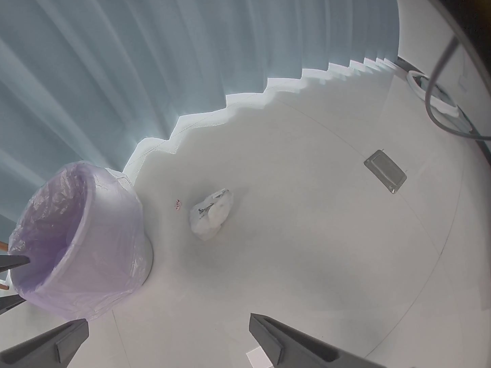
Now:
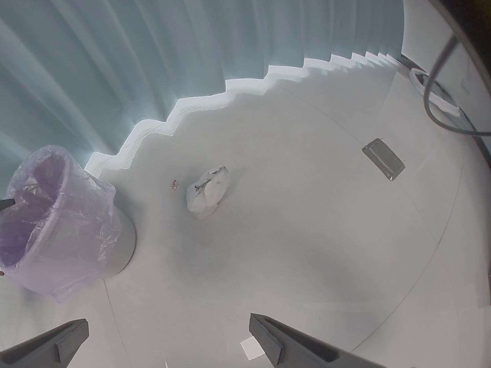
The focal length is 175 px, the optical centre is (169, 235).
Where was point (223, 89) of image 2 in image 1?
[223, 105]
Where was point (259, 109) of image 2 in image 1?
[260, 124]
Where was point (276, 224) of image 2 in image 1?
[279, 244]
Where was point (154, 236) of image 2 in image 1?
[159, 257]
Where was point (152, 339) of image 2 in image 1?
[158, 358]
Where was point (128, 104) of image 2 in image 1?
[130, 122]
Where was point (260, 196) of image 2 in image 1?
[263, 216]
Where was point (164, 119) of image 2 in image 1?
[166, 137]
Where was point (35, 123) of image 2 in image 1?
[39, 143]
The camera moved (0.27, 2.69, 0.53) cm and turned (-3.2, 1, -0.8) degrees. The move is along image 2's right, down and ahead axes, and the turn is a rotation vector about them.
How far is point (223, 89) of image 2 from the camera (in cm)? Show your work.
In image 1: (223, 105)
Lens distortion: too large to triangulate
Depth by eye ~ 49.0 cm
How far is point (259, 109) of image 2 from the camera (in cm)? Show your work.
In image 1: (260, 124)
Lens distortion: too large to triangulate
Depth by eye ~ 45.4 cm
